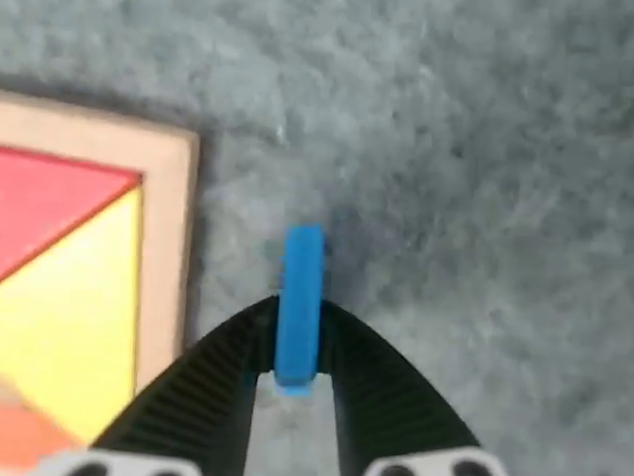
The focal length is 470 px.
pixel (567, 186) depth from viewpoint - 11.8 cm
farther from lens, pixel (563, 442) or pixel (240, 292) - Pixel (563, 442)
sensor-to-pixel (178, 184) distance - 10.7 cm
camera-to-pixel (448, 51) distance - 10.2 cm
